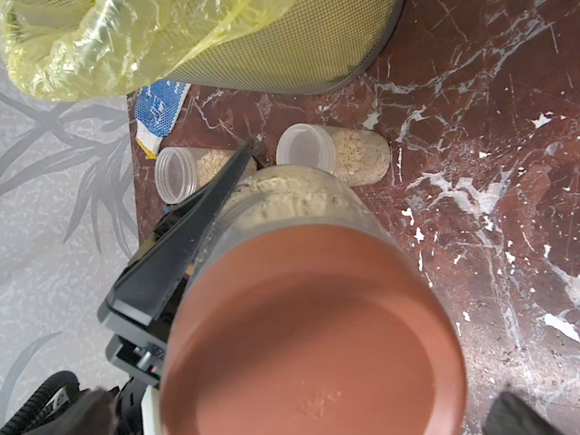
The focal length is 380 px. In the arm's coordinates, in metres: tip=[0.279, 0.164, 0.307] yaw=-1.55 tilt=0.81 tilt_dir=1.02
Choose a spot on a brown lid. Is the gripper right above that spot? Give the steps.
Brown lid: pixel (314, 373)
Where the gripper would land: (298, 407)
Gap right in the image ≈ 0.004 m
Gap up in the image ≈ 0.009 m
Image right, in the arm's axes = (cos(yaw), sin(yaw)) = (cos(-1.55), sin(-1.55)) = (0.021, -1.000)
Image up, in the arm's axes = (-sin(yaw), cos(yaw)) = (1.000, 0.021)
Move = gap right × image right + gap up × image up = 0.004 × (0.021, -1.000) + 0.009 × (1.000, 0.021) = (0.009, -0.004) m
New position = tip + move = (0.279, 0.164) + (0.009, -0.004) = (0.288, 0.160) m
Distance to move = √(0.009² + (-0.004)²) = 0.010 m
Lined up (within 0.02 m)? 0.010 < 0.02, so yes
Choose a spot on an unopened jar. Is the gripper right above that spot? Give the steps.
Unopened jar: pixel (351, 153)
Where the gripper would land: (298, 407)
Gap right in the image ≈ -0.139 m, after correcting for the viewing angle (in raw pixels, the point is right of the landing spot)
Gap up in the image ≈ 0.068 m
Image right, in the arm's axes = (cos(yaw), sin(yaw)) = (cos(-1.55), sin(-1.55)) = (0.021, -1.000)
Image up, in the arm's axes = (-sin(yaw), cos(yaw)) = (1.000, 0.021)
Move = gap right × image right + gap up × image up = -0.139 × (0.021, -1.000) + 0.068 × (1.000, 0.021) = (0.065, 0.140) m
New position = tip + move = (0.279, 0.164) + (0.065, 0.140) = (0.344, 0.304) m
Distance to move = √(0.065² + 0.140²) = 0.154 m
Lined up (within 0.02 m)? 0.154 ≥ 0.02, so no
